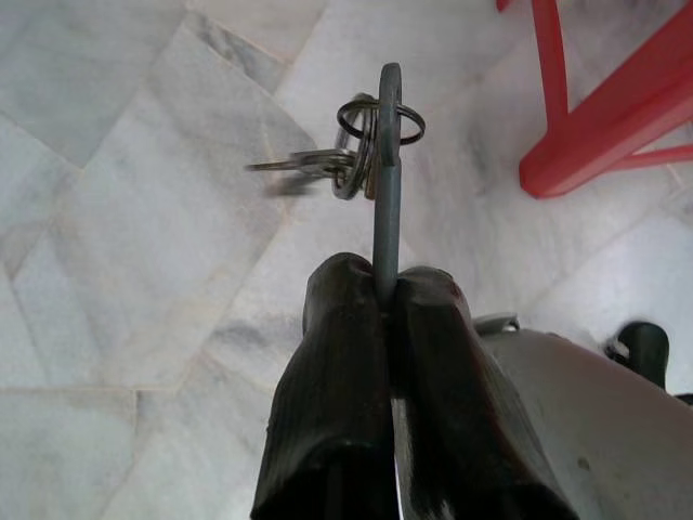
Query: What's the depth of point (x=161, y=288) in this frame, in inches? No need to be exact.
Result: From the viewpoint of this photo, point (x=161, y=288) is 28 in away.
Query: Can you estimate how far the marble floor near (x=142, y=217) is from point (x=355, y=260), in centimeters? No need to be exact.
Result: The actual distance between point (x=355, y=260) and the marble floor near (x=142, y=217) is close to 71 cm.
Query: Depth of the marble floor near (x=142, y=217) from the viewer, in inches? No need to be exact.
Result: In this image, the depth of the marble floor near (x=142, y=217) is roughly 28 in.
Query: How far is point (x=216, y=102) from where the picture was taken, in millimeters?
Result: From the viewpoint of this photo, point (x=216, y=102) is 705 mm away.
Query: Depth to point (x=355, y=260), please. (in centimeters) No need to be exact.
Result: The distance between the lens and point (x=355, y=260) is 9 cm.
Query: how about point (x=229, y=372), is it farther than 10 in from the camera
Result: yes
